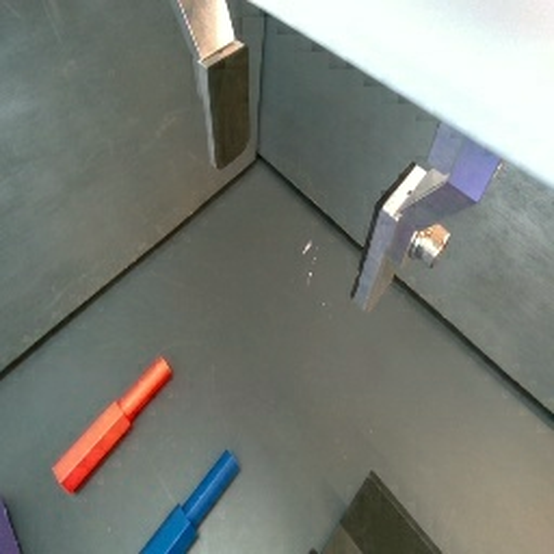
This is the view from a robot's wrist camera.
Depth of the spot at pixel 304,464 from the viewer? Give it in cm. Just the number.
27.3
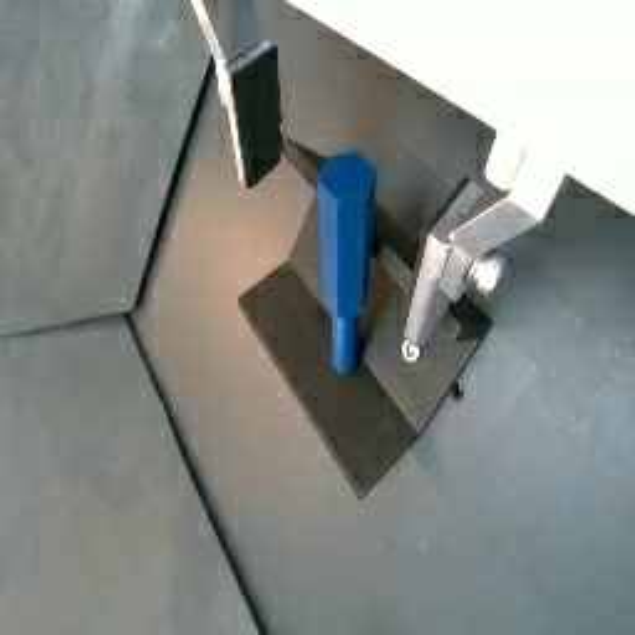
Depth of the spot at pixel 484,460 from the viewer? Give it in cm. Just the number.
19.0
